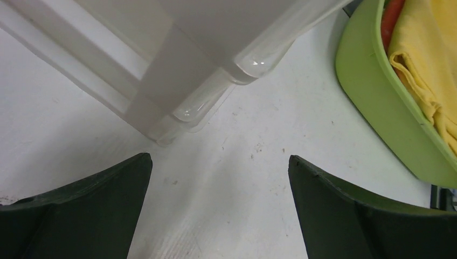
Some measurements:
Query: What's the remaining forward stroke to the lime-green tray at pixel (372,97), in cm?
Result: 16.2 cm.
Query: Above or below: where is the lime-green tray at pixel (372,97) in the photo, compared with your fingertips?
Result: Above.
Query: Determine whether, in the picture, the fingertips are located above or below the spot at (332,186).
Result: Above.
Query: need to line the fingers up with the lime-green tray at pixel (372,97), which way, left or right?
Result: Right.
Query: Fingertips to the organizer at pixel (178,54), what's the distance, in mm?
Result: 77 mm.
